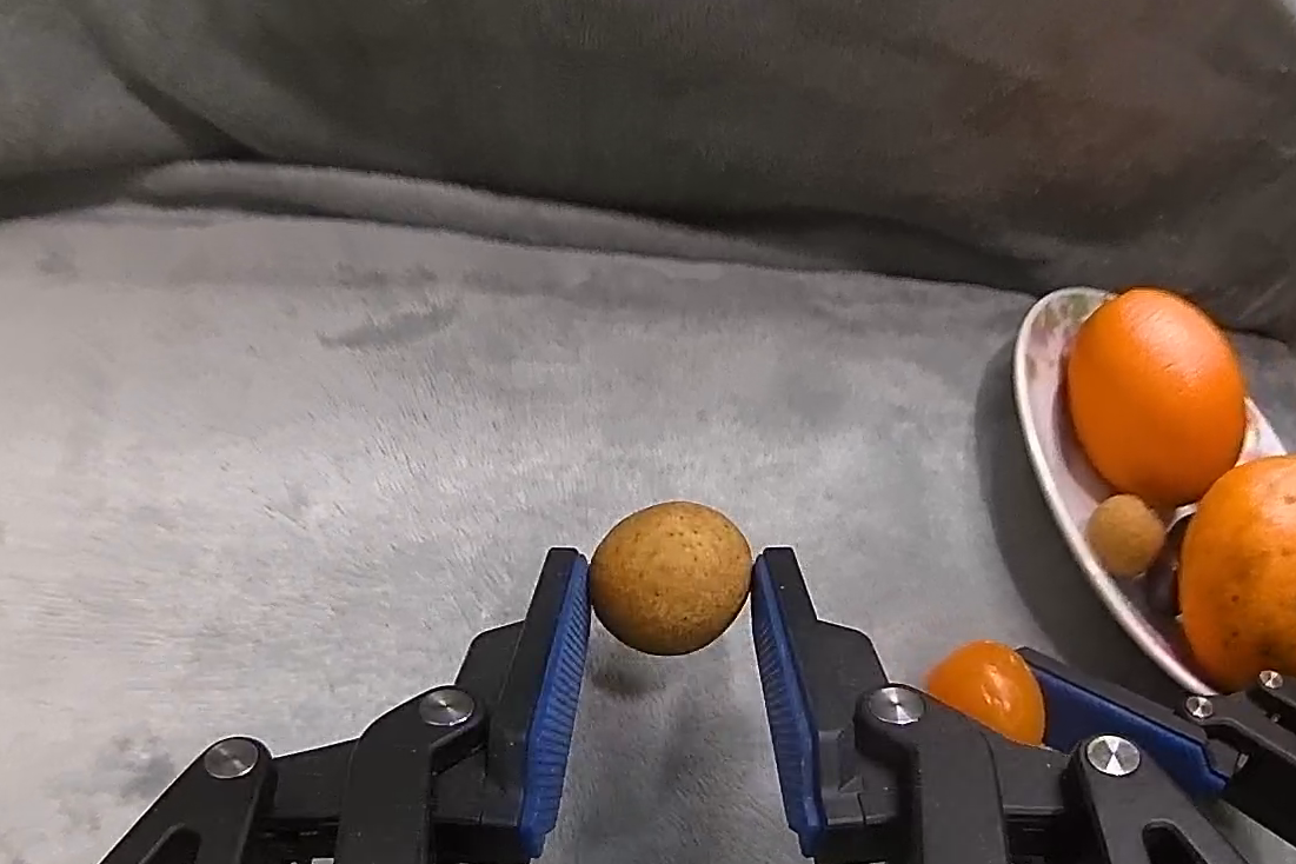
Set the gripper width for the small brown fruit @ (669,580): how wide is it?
2.6 cm.
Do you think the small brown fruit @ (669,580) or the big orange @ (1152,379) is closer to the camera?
The small brown fruit.
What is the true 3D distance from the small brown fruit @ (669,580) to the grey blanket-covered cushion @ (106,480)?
13.0 cm.
